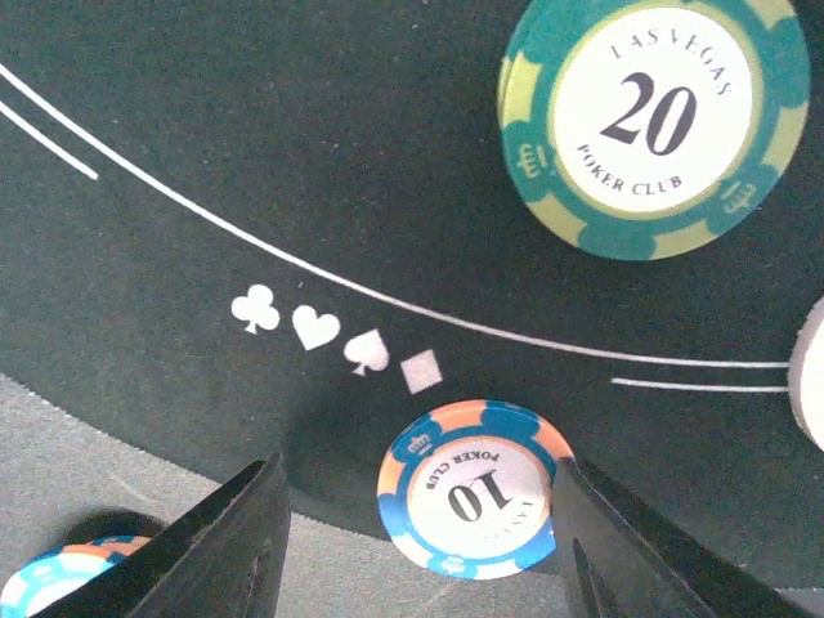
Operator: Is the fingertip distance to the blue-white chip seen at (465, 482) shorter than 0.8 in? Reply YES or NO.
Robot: YES
